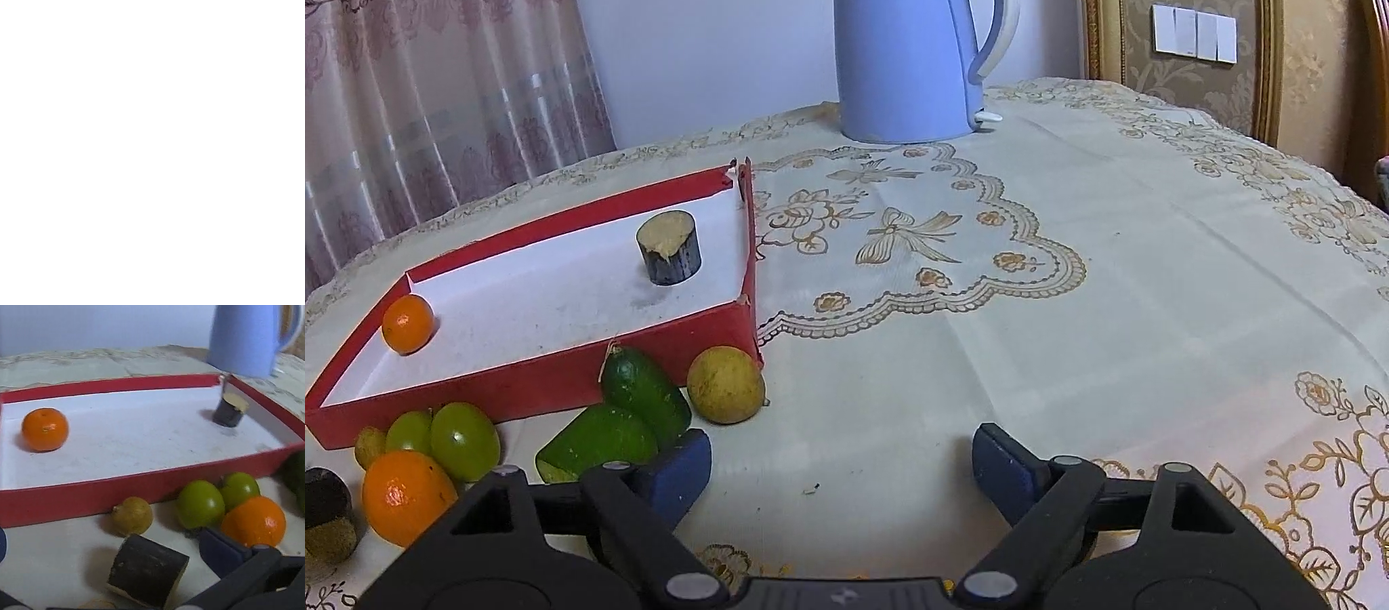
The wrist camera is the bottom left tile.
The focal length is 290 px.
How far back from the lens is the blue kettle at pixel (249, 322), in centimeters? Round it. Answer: 52 cm.
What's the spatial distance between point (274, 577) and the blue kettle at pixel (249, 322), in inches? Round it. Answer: 22 in.
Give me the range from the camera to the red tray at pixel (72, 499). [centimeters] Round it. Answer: 18 cm.
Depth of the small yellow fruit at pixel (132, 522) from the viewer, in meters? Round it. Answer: 0.18 m.
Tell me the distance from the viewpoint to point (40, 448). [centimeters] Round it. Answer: 25 cm.
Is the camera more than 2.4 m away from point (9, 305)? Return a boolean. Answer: False
